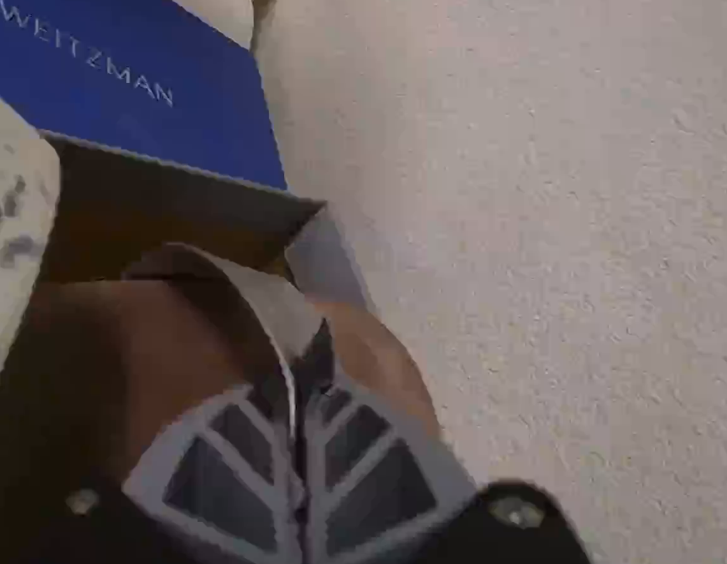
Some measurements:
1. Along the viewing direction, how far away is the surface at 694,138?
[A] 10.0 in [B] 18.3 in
A
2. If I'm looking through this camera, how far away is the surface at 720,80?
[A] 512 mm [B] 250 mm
B
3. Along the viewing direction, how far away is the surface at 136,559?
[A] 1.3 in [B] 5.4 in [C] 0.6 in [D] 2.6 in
D
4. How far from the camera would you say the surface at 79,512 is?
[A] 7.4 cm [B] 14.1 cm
A
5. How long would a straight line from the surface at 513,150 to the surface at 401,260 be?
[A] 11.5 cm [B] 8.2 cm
B
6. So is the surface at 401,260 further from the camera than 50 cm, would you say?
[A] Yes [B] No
B
